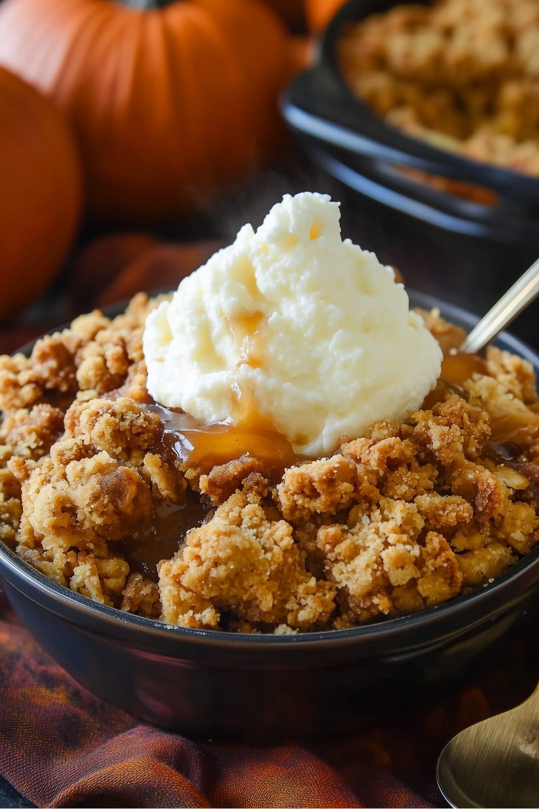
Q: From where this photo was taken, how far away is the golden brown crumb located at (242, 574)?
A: 299 mm
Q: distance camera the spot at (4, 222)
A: 483 mm
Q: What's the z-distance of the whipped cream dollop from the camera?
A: 326 mm
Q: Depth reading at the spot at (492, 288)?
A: 436 mm
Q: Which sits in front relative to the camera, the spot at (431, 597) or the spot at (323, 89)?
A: The spot at (431, 597)
